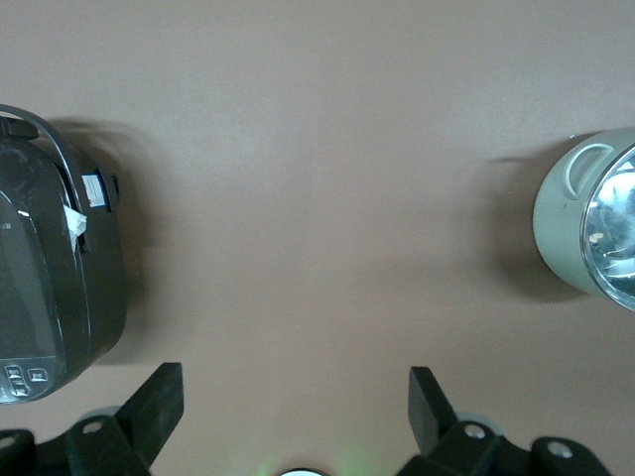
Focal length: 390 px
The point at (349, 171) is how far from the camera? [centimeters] 60.1 centimeters
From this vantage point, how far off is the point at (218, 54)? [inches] 22.6 inches
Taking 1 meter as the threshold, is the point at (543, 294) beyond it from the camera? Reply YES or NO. NO
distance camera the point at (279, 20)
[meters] 0.562 meters
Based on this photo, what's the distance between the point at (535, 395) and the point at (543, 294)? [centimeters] 18.5 centimeters
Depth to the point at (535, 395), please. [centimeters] 66.6 centimeters
